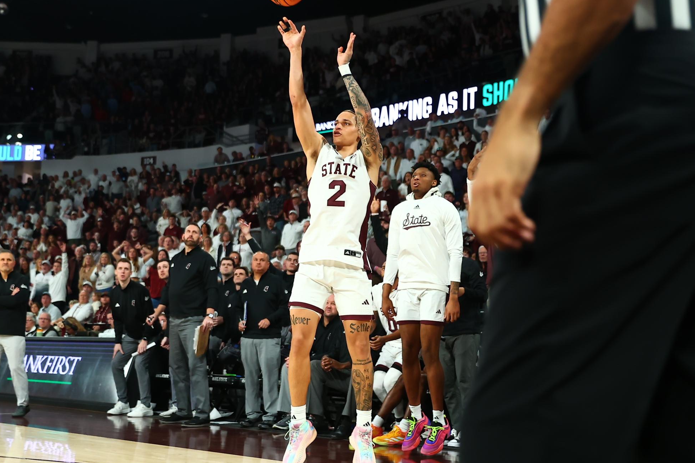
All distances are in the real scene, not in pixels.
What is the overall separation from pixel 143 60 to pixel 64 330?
19.9 meters

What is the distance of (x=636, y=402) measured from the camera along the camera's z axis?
1.19 metres

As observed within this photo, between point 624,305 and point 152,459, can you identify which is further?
point 152,459

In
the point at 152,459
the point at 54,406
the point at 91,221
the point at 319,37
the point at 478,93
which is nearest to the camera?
the point at 152,459

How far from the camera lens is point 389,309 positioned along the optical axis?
8063mm

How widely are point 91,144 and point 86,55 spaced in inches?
237

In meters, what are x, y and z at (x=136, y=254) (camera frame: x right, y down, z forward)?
(-4.31, 0.47, 16.53)

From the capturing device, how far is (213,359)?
35.3 ft

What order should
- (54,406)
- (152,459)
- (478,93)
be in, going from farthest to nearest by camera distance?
(478,93) → (54,406) → (152,459)

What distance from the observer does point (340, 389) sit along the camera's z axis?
903cm

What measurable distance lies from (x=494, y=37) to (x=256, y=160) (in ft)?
23.4

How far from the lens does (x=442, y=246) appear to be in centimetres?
771

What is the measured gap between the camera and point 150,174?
25092mm

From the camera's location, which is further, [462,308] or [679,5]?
[462,308]

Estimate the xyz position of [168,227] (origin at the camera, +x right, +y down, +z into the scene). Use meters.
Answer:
(-4.08, -0.08, 18.47)

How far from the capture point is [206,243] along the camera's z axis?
1563 centimetres

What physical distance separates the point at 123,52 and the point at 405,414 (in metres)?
27.9

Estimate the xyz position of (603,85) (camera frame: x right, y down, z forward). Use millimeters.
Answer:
(391, -224, 1260)

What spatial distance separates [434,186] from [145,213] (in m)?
15.2

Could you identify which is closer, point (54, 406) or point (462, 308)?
point (462, 308)

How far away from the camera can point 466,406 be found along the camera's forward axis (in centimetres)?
127

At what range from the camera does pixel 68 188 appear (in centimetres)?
2607

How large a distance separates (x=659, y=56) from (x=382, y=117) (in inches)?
796
